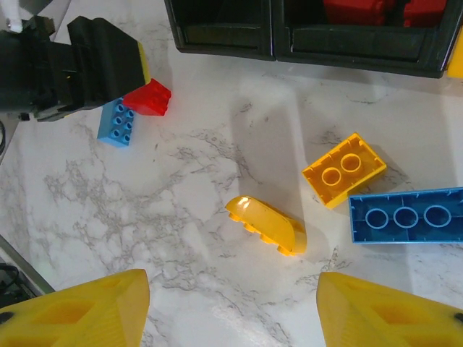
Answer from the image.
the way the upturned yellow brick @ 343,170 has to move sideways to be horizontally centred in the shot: left.
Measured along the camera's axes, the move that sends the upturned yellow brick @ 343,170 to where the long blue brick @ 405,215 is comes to 2.9 centimeters to the right, 2.9 centimeters down and 2.4 centimeters back.
